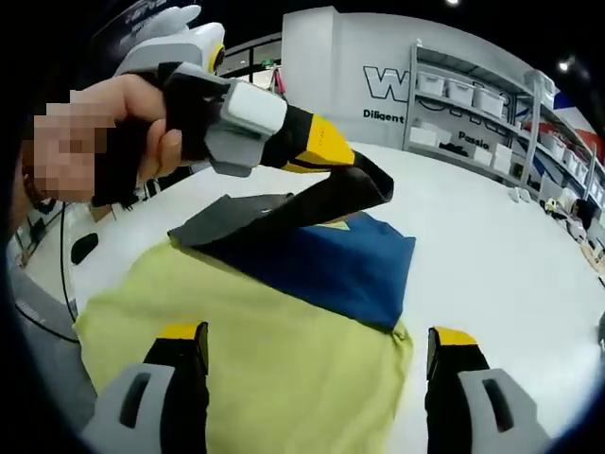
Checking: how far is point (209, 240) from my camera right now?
24.9 centimeters
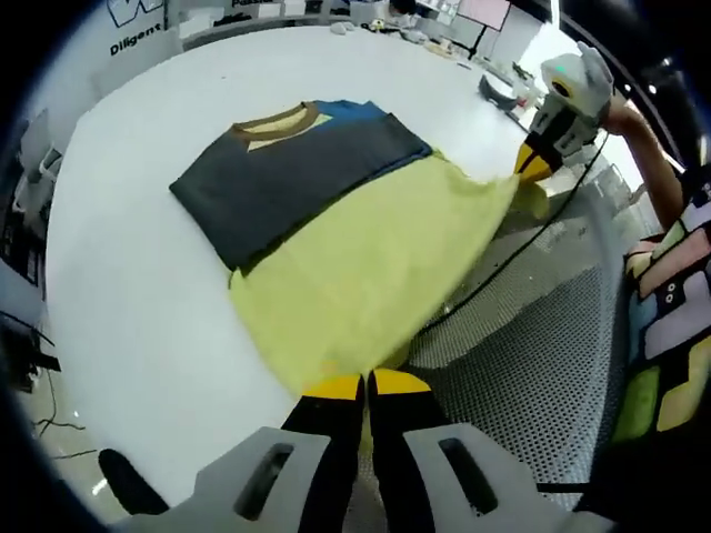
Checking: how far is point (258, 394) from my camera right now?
15.2 centimeters
